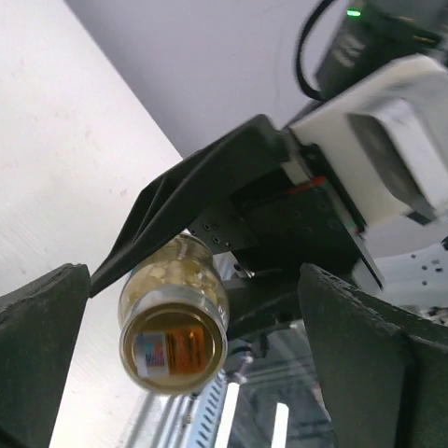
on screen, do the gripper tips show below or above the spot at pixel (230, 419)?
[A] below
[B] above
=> B
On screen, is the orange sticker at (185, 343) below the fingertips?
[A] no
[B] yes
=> B
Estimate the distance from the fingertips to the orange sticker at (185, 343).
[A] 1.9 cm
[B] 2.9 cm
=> B
